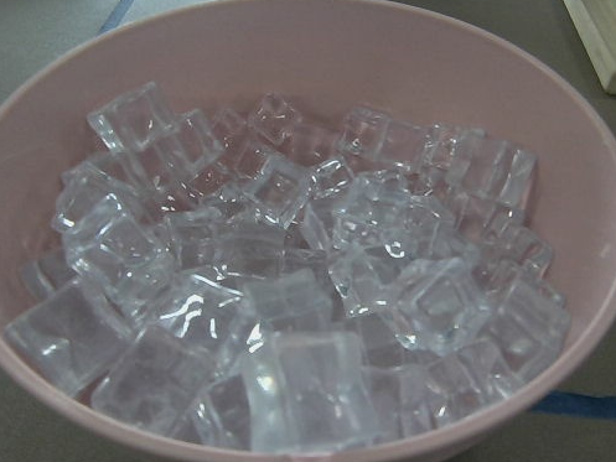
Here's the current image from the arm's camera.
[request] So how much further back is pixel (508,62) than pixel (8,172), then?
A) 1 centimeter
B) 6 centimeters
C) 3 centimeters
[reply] C
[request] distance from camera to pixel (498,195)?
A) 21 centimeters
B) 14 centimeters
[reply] A
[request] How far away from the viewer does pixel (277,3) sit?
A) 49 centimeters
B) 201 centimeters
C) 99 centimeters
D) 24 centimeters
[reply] D
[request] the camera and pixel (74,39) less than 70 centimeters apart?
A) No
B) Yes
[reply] B
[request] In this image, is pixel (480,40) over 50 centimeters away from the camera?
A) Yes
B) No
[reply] B
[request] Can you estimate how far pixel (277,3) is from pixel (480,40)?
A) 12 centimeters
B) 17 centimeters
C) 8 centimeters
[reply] C
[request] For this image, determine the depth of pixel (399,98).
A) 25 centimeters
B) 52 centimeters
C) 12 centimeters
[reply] A
